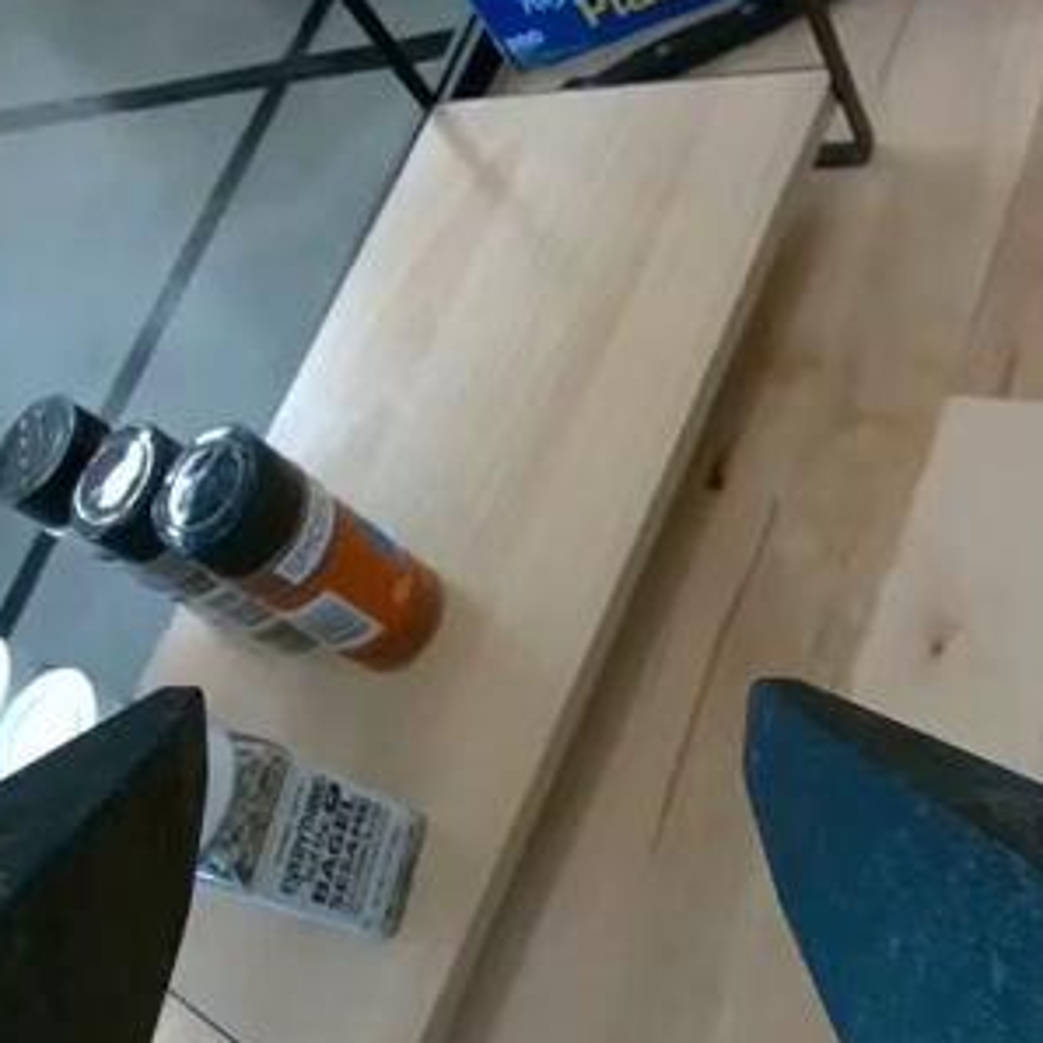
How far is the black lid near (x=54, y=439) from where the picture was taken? That's 396 millimetres.
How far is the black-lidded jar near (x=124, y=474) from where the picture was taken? That's 373 millimetres.
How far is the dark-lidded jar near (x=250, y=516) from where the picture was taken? That's 340 millimetres.
